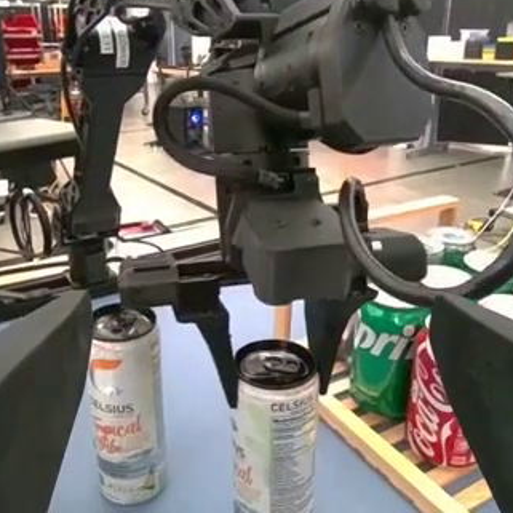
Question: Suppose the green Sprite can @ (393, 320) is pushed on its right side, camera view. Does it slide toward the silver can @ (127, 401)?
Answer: yes

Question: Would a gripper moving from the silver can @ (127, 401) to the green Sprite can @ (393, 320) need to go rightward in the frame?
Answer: yes

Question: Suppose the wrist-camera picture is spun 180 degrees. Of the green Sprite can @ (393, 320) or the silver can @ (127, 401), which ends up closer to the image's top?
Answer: the silver can

